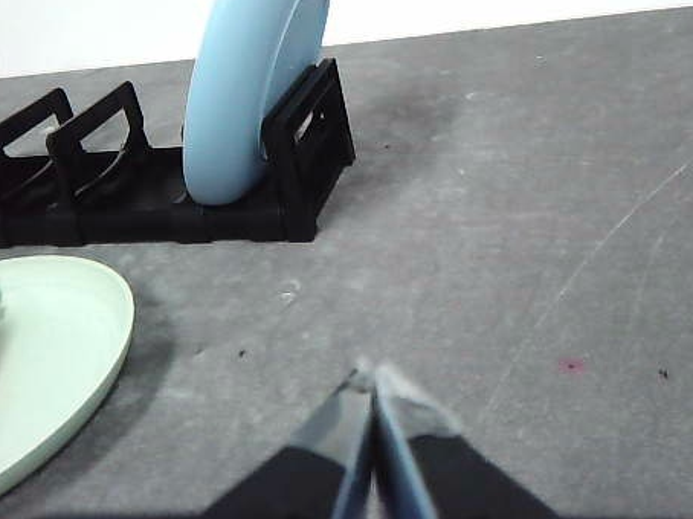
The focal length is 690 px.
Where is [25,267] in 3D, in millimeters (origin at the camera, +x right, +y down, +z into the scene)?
(-189, 5, 416)

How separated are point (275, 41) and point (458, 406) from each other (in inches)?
8.08

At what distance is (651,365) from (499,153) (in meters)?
0.228

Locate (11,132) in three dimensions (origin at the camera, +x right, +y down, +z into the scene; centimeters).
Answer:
(-23.3, -8.9, 49.1)

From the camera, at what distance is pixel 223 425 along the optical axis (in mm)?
308

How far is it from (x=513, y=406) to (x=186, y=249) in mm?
246

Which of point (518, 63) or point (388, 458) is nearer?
point (388, 458)

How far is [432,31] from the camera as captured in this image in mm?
747

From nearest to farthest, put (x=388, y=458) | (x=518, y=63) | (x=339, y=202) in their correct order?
(x=388, y=458), (x=339, y=202), (x=518, y=63)

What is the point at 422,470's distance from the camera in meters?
0.089

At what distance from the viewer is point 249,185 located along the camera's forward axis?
1.399ft

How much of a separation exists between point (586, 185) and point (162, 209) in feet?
0.881

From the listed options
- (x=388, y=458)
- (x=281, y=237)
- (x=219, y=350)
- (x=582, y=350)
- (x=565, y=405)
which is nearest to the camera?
(x=388, y=458)

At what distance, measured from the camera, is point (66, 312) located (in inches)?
15.57

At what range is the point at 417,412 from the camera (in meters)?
0.109

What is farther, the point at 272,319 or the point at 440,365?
the point at 272,319

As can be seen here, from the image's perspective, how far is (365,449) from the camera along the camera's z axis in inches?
4.37

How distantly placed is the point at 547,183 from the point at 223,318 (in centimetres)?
21.7

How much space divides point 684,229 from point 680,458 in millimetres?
156

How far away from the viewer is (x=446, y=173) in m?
0.471

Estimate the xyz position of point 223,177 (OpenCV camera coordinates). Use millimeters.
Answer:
(-70, -47, 398)

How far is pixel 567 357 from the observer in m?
0.302

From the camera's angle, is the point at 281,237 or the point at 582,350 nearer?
the point at 582,350
